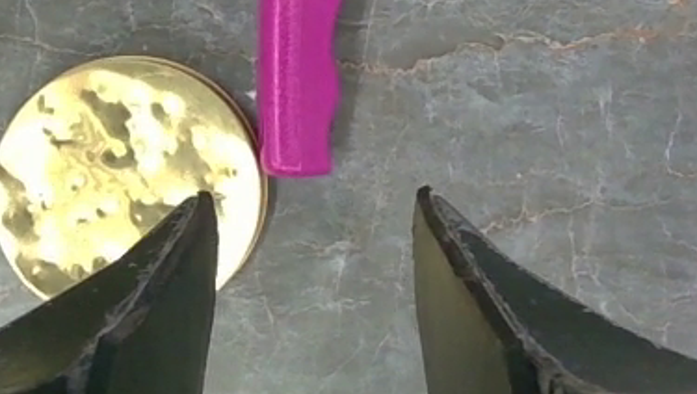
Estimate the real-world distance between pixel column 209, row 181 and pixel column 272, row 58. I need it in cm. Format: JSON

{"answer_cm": 4.4}

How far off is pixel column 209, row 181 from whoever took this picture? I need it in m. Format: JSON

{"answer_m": 0.245}

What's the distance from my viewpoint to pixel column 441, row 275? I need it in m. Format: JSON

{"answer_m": 0.121}

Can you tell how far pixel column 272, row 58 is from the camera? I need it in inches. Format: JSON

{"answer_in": 9.0}

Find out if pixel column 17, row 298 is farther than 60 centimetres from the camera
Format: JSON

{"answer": false}

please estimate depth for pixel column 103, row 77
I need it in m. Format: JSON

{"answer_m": 0.237}

